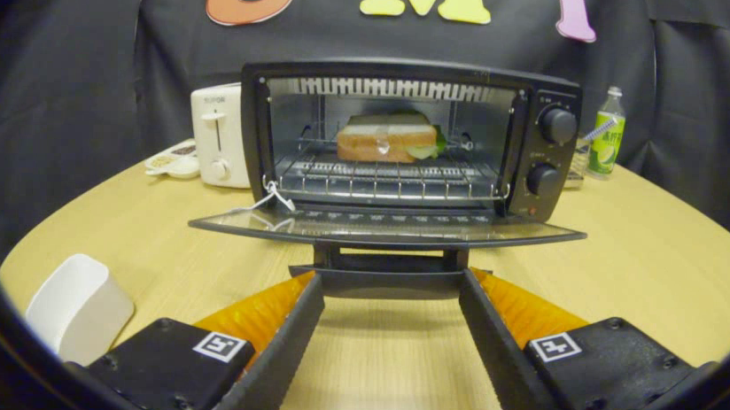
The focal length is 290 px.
Which is the more faraway one, the spot at column 238, row 18 or the spot at column 623, row 260? Format: JSON

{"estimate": "spot at column 238, row 18"}

Which is closer to where the photo was taken from, the spot at column 485, row 342 or the spot at column 456, row 255? Format: JSON

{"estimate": "spot at column 485, row 342"}

Report the depth value at the spot at column 211, row 119. Report lengths in cm. Format: JSON

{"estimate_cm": 31.7}

what depth is the spot at column 403, row 50 at
Report lengths in cm. Format: JSON

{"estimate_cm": 63.6}

what depth is the spot at column 554, row 42 at
Report lengths in cm. Format: JSON

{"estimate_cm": 58.7}

What is the direct line distance between the spot at column 554, row 42 and the spot at column 623, row 260? Report lengths in cm. Format: JSON

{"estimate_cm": 77.5}

